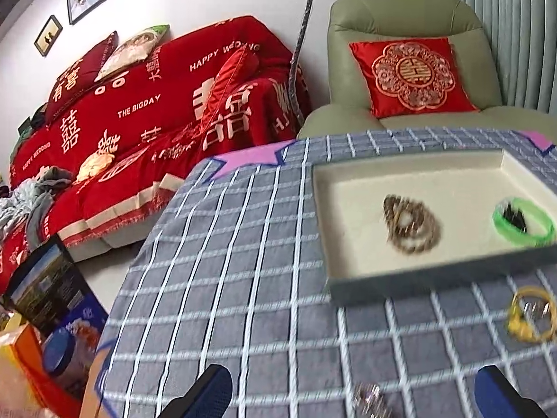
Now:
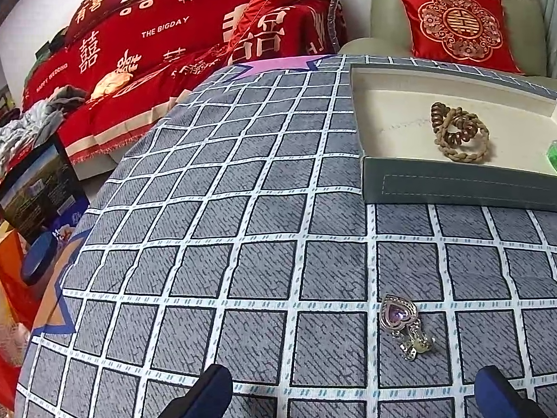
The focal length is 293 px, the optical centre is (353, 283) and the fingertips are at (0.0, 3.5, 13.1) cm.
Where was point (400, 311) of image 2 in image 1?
[368, 394]
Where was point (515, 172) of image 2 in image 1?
[454, 264]
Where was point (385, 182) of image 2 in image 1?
[348, 294]
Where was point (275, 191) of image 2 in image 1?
[266, 305]
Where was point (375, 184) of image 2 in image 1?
[340, 296]
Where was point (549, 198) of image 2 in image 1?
[488, 271]
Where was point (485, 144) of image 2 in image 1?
[431, 230]
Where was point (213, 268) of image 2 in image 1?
[230, 374]
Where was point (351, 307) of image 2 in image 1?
[333, 394]
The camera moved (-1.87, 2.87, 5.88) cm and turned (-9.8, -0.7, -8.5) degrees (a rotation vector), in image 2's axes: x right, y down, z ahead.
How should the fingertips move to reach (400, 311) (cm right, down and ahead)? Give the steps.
Same point in image 1: (368, 394)
Lens distortion: small
Corrected for the turn = (368, 394) rotated by (9.8, 0.7, 8.5) degrees = (359, 341)
Shift in x = 359 - 400 = -41 px
Pixels from centre = 359 - 353 = 6 px
Depth = (focal length * move right - pixels from centre * move ahead) / shift = (293 * (-1.87) - 6 * 5.88) / (-41) = (-547.91 - 35.28) / (-41) = -583.19 / (-41) = 14.2 cm
Right of the camera = (x - centre x) * depth / focal length = (400 - 353) * 14.2 / 293 = 2.3 cm
Down from the camera = (y - centre y) * depth / focal length = (311 - 283) * 14.2 / 293 = 1.4 cm
Offset = (right, down, depth) - fingertips = (2.3, 1.4, 14.2) - (0.0, 3.5, 13.1) = (2.3, -2.1, 1.1) cm
Would closing now pinch that exact spot? no
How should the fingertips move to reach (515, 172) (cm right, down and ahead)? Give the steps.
Same point in image 1: (454, 264)
Lens distortion: too large to triangulate
Depth: about 15.2 cm
Right of the camera: about 10.0 cm
Down from the camera: about -6.9 cm
Offset = (right, down, depth) - fingertips = (10.0, -6.9, 15.2) - (0.0, 3.5, 13.1) = (10.0, -10.4, 2.1) cm
Would closing now pinch that exact spot? no
